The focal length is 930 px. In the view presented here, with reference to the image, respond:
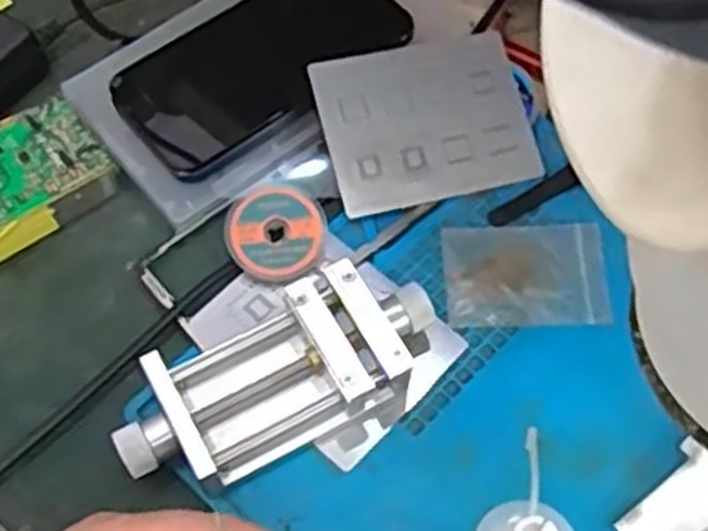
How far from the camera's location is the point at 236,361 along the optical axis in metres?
0.391

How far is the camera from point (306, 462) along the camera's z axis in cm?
38.4

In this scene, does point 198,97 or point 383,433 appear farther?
point 198,97

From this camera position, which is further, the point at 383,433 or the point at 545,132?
the point at 545,132

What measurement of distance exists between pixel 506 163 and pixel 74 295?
21.4 centimetres

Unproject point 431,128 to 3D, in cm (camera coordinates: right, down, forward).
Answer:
(3.8, -6.7, 45.4)

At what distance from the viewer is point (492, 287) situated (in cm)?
42.5

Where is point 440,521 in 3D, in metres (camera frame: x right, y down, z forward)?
(0.035, 0.103, 0.373)

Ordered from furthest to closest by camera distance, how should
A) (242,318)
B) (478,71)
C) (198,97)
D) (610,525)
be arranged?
(198,97)
(478,71)
(242,318)
(610,525)

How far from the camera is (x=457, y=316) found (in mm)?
416

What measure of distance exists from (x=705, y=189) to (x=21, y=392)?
0.348 m

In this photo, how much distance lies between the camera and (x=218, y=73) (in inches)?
28.80

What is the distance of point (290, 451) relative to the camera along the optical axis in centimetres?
38.4

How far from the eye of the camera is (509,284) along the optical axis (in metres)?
0.426

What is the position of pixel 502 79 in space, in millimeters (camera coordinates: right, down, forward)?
(74, -92, 463)

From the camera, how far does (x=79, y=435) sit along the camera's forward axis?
392 millimetres

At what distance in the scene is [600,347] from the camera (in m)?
0.407

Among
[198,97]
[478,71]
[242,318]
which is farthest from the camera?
[198,97]

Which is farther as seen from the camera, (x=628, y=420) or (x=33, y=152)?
(x=33, y=152)

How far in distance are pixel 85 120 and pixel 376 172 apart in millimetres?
146

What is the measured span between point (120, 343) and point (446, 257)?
153 millimetres

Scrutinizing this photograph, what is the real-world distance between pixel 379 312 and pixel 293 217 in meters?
0.070

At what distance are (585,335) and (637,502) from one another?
0.076 metres
